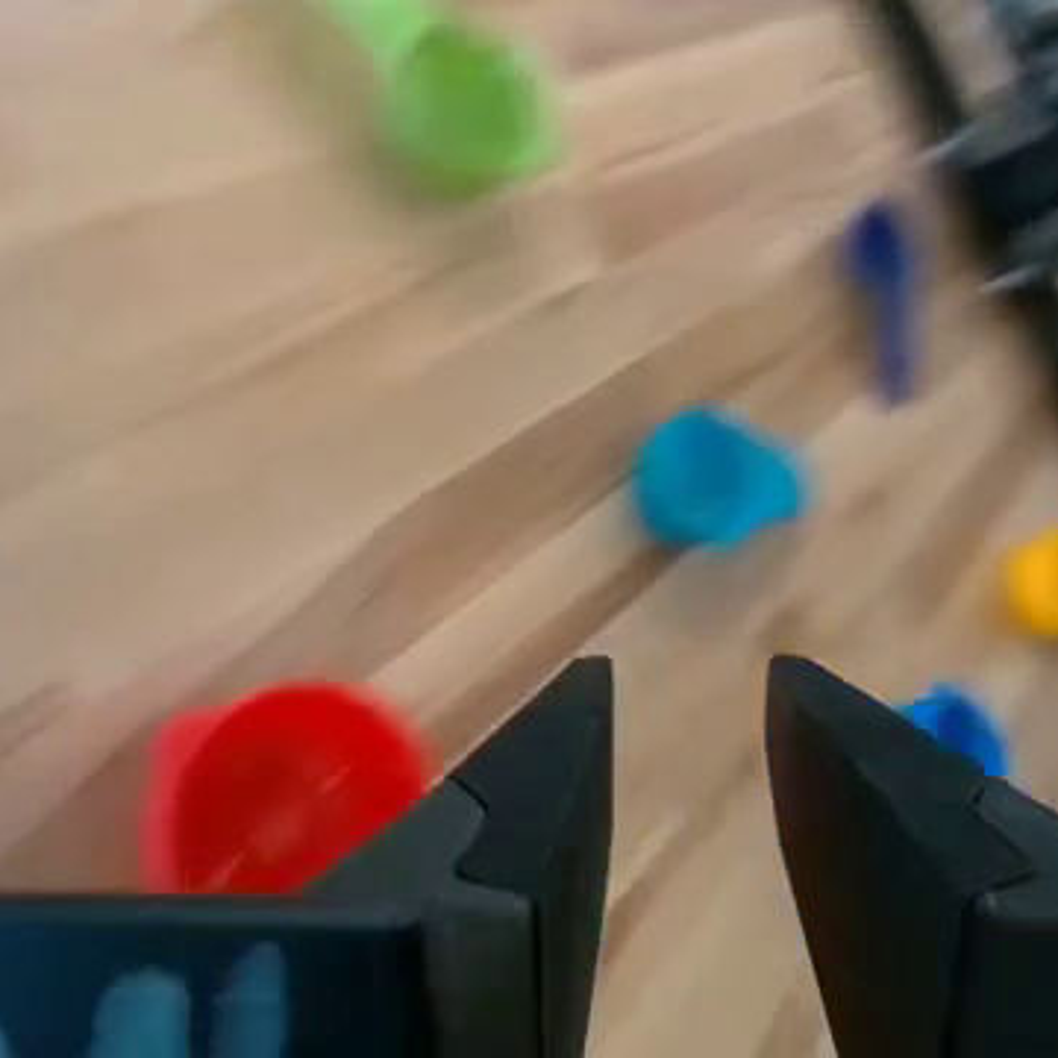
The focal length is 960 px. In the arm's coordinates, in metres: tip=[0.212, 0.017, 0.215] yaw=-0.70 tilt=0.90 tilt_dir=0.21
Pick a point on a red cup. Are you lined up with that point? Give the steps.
Red cup: at (271, 792)
Spot straight below the gripper: (202, 787)
Offset right in the image ~ 0.023 m
Offset up in the image ~ 0.000 m
Image right, in the arm's axes = (cos(yaw), sin(yaw)) = (cos(-0.70), sin(-0.70)) = (0.765, -0.644)
Image up, in the arm's axes = (-sin(yaw), cos(yaw)) = (0.644, 0.765)
Move = offset right * image right + offset up * image up = 0.023 * (0.765, -0.644) + 0.000 * (0.644, 0.765) = (0.018, -0.015) m
New position = tip + move = (0.212, 0.017) + (0.018, -0.015) = (0.230, 0.002) m
Length of the move = sqrt(0.018**2 + (-0.015)**2) = 0.023 m
Lined up (within 0.02 m)? 0.023 >= 0.02, so no
